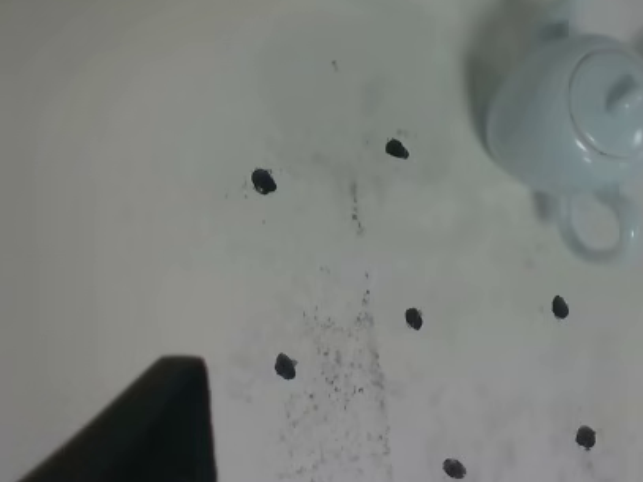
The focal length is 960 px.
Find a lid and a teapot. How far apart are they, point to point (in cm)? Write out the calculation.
Lid: at (615, 95), depth ≈ 39.5 cm
Teapot: at (577, 117), depth ≈ 39.0 cm
Offset in the image plane ≈ 1.9 cm
Depth offset = 39.5 - 39.0 = 0.5 cm
Total distance = sqrt(offset in the image plane^2 + depth offset^2) = sqrt(1.9^2 + 0.5^2) = 2.0 cm
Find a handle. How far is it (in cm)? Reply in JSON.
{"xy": [623, 206], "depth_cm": 48.6}
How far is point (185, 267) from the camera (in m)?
0.387
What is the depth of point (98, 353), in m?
0.368
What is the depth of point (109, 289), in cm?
37.3
